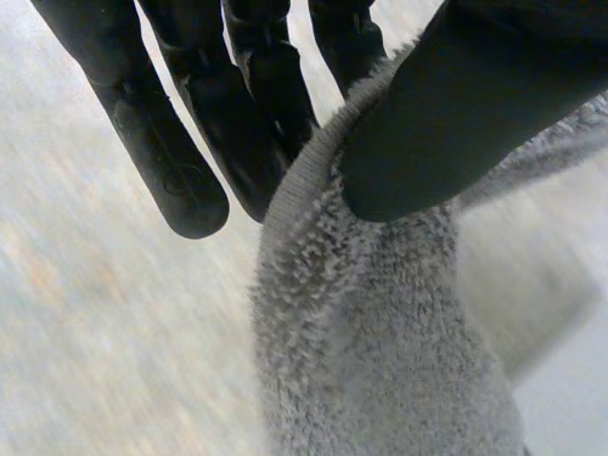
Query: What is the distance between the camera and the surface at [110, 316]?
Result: 536 mm
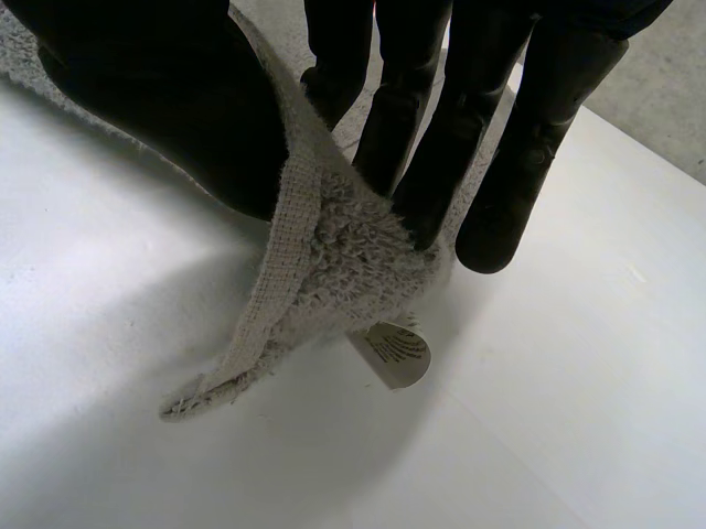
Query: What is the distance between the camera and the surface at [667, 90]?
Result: 504 mm
